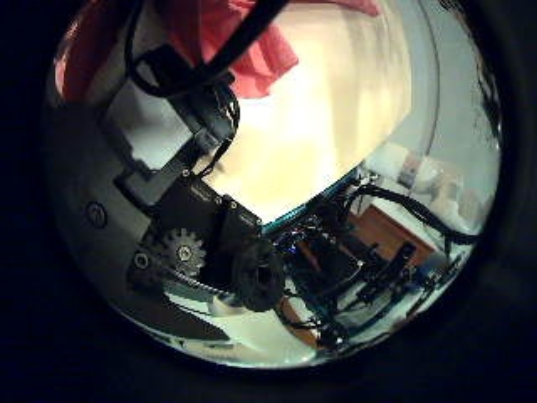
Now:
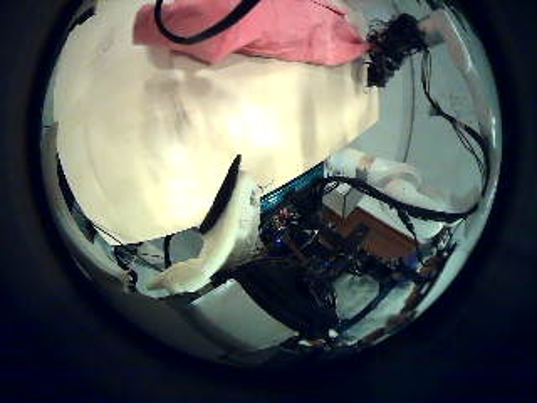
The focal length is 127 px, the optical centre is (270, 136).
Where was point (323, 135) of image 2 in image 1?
[367, 125]
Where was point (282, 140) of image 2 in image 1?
[320, 131]
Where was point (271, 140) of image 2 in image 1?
[303, 130]
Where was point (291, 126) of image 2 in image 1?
[333, 108]
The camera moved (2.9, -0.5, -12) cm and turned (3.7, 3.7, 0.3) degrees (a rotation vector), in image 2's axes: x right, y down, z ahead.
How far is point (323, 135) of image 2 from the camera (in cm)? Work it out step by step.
Same point in image 1: (367, 125)
Lens distortion: too large to triangulate
Estimated depth ≈ 34.6 cm
